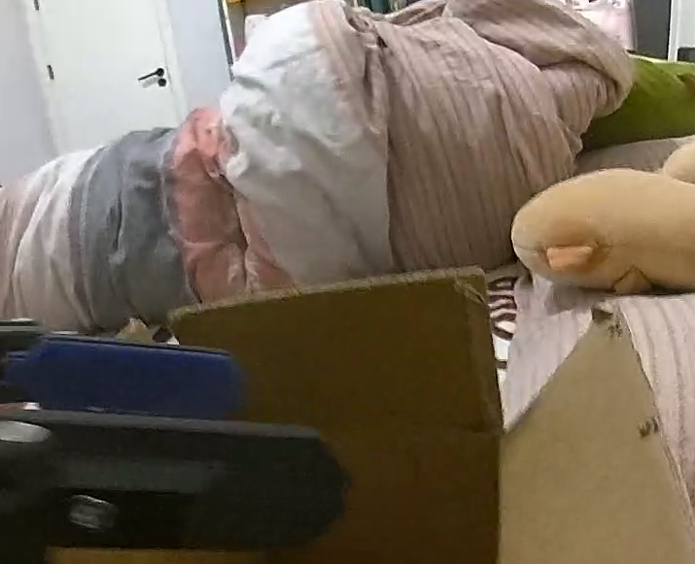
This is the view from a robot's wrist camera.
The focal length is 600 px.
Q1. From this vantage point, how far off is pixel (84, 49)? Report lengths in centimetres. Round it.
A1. 315

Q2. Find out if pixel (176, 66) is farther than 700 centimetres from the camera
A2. No.

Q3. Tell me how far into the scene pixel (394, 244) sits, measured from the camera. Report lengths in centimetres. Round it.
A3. 66

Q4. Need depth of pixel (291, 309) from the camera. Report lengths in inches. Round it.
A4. 9

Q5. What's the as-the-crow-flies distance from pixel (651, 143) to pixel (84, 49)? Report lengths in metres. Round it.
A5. 3.36

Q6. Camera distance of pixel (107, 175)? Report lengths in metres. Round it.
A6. 0.71

